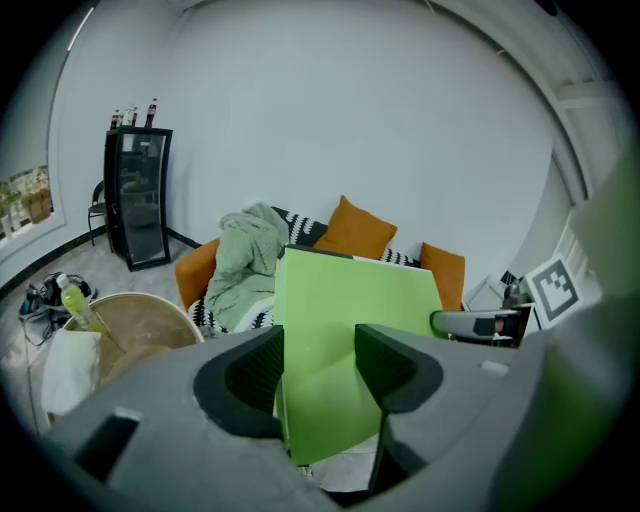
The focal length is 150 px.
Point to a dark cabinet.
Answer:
(138, 194)

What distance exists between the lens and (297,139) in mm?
794

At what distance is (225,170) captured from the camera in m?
0.92

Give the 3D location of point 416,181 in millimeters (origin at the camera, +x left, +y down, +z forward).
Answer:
(-597, -440, 791)

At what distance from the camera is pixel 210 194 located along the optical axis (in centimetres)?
101.4

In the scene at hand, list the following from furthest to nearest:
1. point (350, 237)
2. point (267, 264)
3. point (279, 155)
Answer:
point (279, 155) → point (350, 237) → point (267, 264)

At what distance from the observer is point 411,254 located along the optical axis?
97.7 cm

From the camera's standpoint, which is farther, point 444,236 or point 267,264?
point 444,236

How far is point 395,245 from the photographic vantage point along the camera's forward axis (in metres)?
0.97

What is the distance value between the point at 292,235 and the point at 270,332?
88.1 cm

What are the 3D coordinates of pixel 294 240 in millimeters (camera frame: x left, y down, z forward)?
(160, -77, 951)

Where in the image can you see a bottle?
(78, 306)

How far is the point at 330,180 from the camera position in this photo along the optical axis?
871mm

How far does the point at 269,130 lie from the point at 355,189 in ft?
2.21

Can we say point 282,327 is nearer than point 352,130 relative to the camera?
Yes

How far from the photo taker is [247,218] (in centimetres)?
70.4

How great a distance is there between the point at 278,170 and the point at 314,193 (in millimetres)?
280

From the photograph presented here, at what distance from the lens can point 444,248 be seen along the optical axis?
919 millimetres

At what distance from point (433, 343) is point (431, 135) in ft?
3.77
